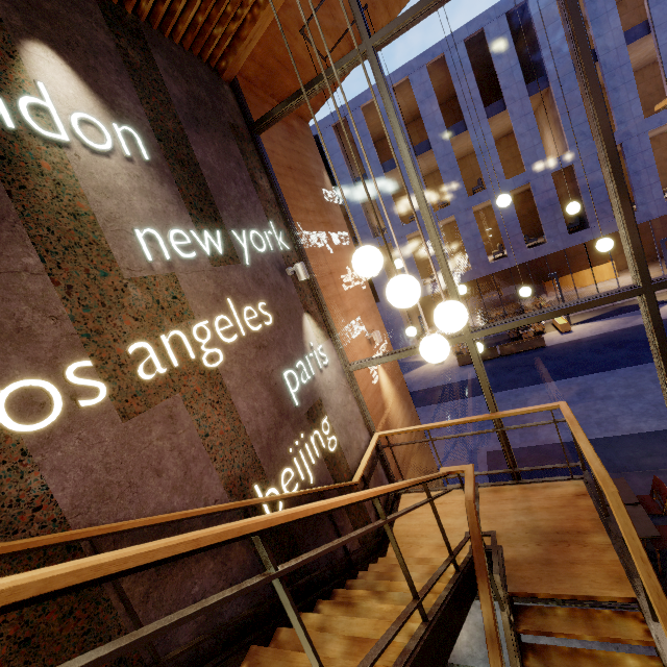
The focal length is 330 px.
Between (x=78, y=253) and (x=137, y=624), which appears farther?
(x=78, y=253)

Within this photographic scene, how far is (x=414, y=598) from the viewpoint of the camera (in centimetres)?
241

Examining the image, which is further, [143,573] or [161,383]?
[161,383]

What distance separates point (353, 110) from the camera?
20.0 m

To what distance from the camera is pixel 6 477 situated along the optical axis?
1.74 meters

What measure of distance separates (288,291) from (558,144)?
833 inches

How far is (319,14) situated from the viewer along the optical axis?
5.29m

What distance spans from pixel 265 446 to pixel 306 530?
108cm

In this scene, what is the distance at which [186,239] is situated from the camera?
3.28 meters

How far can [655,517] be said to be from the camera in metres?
6.02

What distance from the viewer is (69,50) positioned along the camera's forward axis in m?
2.77

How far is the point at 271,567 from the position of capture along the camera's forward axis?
4.39 ft

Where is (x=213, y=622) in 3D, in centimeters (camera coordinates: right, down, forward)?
(-89, 213, 245)

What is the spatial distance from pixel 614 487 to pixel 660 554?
438 cm

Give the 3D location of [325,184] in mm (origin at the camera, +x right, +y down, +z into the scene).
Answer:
(-174, -3302, 7414)

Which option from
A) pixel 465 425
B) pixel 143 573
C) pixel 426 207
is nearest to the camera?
pixel 143 573

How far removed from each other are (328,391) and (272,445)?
1.52 m

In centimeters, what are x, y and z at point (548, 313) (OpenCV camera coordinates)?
(275, -26, 426)

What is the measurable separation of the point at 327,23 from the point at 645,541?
10.1 metres

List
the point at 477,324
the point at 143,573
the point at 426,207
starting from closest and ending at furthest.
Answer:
the point at 143,573 → the point at 426,207 → the point at 477,324

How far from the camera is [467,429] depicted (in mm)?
11750

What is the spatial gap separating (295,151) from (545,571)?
7357mm

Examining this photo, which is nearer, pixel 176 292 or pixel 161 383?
pixel 161 383
